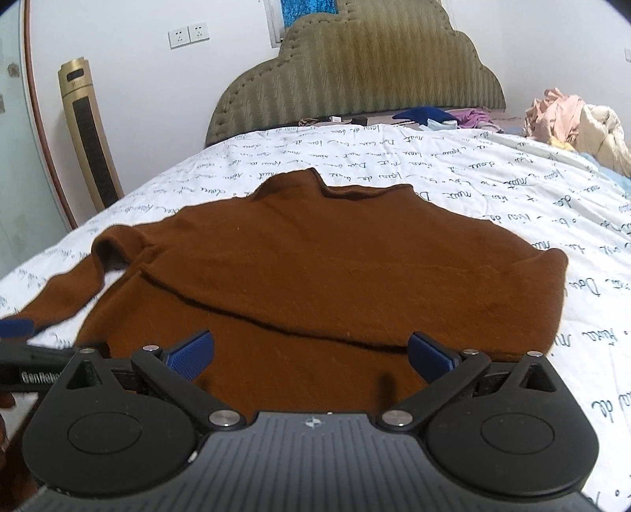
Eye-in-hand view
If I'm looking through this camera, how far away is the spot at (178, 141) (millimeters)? 1120 millimeters.
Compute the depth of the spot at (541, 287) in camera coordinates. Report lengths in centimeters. 17.8 centimeters.
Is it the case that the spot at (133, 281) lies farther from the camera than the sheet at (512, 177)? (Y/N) N.
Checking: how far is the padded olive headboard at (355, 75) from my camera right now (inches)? 48.0 inches.
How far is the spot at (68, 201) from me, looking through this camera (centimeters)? 100.0 centimeters.
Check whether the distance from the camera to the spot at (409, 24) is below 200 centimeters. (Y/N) Y.
